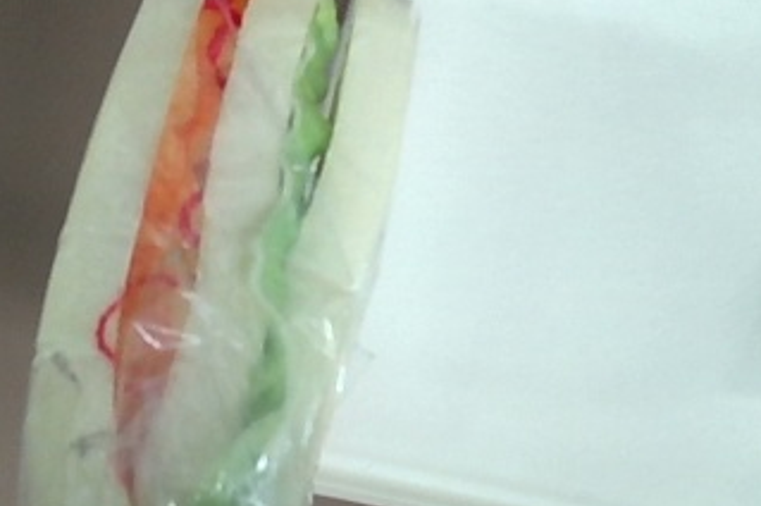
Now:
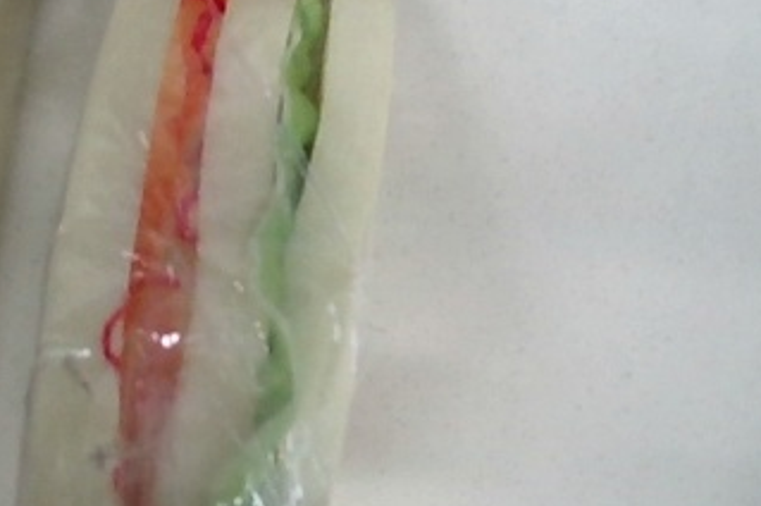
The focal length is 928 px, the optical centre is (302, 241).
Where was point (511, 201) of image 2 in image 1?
[634, 108]
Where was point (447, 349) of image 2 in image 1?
[592, 195]
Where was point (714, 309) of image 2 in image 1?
[747, 168]
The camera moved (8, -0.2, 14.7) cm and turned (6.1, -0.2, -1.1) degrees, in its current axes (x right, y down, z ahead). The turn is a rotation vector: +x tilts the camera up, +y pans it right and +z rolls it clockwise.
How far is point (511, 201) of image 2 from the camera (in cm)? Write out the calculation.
In image 1: (634, 108)
Lens distortion: small
Corrected for the turn = (634, 108) rotated by (-6.1, 0.2, 1.1) degrees = (636, 214)
Disparity in x = 636 - 511 = 125 px
Pixels from centre = 636 - 302 = 334 px
Depth = (focal length * move right - pixels from centre * move ahead) / disparity = (928 * 8 - 334 * 14.7) / 125 = (7424 - 4909.8) / 125 = 2514.2 / 125 = 20.1 cm
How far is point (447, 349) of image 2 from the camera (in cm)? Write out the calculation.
In image 1: (592, 195)
Lens distortion: small
Corrected for the turn = (592, 195) rotated by (-6.1, 0.2, 1.1) degrees = (596, 300)
Disparity in x = 596 - 447 = 149 px
Pixels from centre = 596 - 302 = 294 px
Depth = (focal length * move right - pixels from centre * move ahead) / disparity = (928 * 8 - 294 * 14.7) / 149 = (7424 - 4321.8) / 149 = 3102.2 / 149 = 20.8 cm
